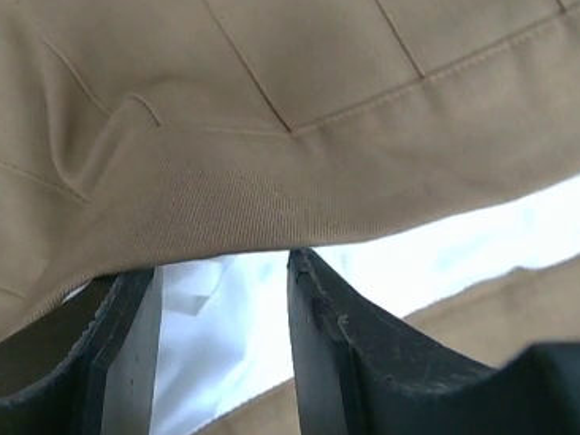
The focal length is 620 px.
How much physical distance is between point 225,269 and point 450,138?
0.260ft

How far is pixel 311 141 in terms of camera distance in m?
0.168

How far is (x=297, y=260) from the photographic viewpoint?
134 millimetres

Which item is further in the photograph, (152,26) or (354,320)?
(152,26)

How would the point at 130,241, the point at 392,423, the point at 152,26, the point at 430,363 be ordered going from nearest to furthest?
the point at 392,423, the point at 430,363, the point at 130,241, the point at 152,26

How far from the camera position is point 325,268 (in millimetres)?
129

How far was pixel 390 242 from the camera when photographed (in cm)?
19.9

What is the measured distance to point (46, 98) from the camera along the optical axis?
0.499 feet

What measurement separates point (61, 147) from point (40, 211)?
1.8 cm

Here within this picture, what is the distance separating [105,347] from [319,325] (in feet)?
0.107

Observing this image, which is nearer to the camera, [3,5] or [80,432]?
[80,432]

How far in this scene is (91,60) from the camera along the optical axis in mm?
154

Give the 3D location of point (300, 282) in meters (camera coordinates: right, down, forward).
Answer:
(0.002, 0.013, 0.124)

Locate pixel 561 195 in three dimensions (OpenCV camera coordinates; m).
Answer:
(0.082, -0.007, 0.196)

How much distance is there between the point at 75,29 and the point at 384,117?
83mm

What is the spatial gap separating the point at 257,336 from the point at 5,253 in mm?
88

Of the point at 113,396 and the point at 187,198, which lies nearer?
the point at 113,396

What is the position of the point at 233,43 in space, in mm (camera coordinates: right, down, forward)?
(-15, -46, 160)

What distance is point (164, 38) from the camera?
157 mm

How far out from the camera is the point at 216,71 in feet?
0.529

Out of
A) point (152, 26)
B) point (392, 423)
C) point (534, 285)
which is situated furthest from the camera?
point (534, 285)

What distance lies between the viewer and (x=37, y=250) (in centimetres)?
16.3

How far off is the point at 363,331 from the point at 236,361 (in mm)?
125
